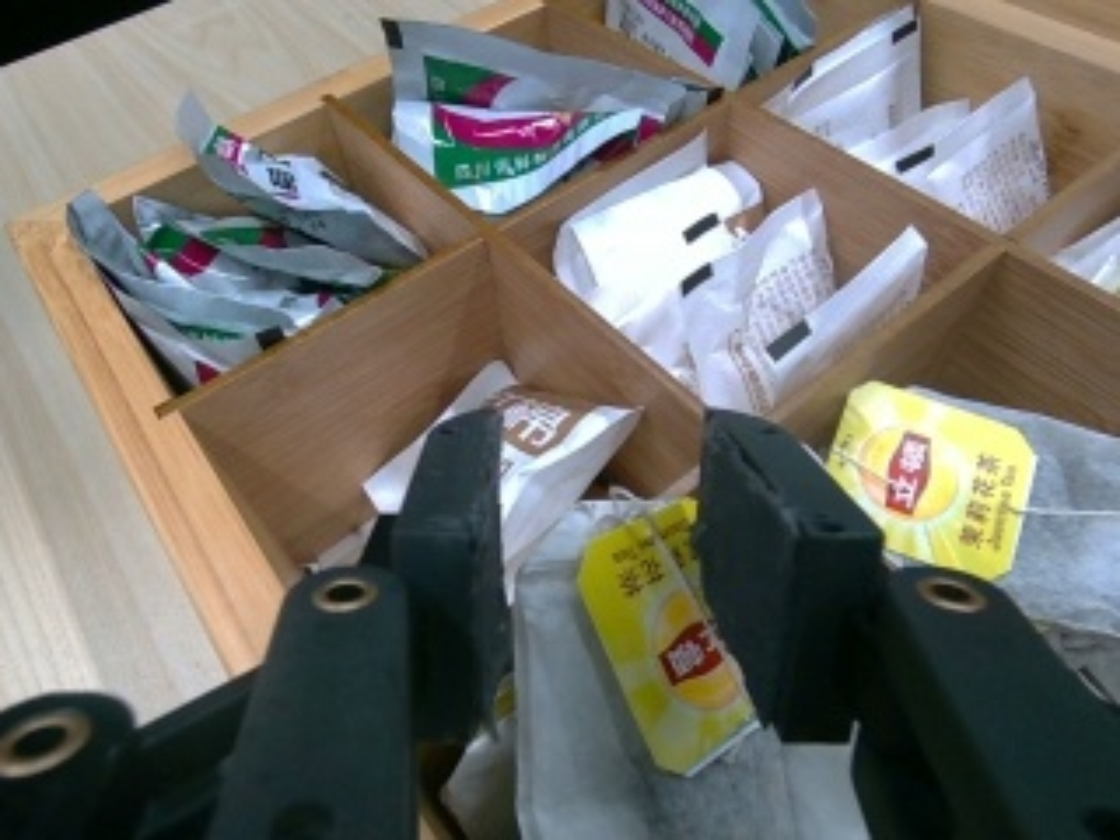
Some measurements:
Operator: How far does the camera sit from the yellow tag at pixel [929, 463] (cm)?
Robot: Roughly 12.7 cm.
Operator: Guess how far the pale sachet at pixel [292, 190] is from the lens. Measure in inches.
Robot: Depth: 6.6 in.
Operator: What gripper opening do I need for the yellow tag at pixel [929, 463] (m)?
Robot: The yellow tag at pixel [929, 463]: about 0.031 m.
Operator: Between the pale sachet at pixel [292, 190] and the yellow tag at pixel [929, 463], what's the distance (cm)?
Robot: I'd say 13.8 cm.
